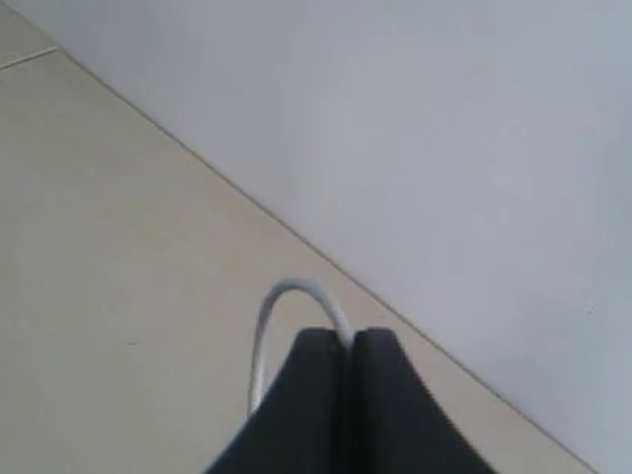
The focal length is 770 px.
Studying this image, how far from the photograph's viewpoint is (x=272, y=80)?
0.82 metres

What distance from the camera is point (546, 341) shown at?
2.417ft

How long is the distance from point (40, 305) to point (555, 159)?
528 millimetres

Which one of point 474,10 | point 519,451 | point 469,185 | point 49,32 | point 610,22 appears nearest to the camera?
point 610,22

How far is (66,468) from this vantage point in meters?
0.70

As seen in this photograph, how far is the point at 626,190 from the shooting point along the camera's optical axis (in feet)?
1.94

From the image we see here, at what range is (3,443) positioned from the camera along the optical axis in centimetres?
70.5

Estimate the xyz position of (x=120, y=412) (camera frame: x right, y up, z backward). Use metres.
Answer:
(-0.180, -0.161, -0.744)

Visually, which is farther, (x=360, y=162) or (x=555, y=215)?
(x=360, y=162)

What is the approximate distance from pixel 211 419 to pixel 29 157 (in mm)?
425

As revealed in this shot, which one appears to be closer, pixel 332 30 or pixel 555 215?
pixel 555 215

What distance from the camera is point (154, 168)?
989mm

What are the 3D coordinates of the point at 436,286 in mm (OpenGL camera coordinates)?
(125, -51, -809)

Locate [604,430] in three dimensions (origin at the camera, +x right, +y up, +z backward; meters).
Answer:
(0.272, -0.182, -0.745)

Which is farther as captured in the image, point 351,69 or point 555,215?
point 351,69

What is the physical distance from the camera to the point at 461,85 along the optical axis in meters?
0.65

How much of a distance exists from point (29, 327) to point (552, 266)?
507 mm

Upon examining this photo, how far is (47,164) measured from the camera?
959 mm

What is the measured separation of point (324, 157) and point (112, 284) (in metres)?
0.27

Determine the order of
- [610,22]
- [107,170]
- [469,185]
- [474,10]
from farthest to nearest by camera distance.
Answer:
1. [107,170]
2. [469,185]
3. [474,10]
4. [610,22]

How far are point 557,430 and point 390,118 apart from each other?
35.7 centimetres

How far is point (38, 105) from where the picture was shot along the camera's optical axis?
3.396 feet

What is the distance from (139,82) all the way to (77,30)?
0.426 feet
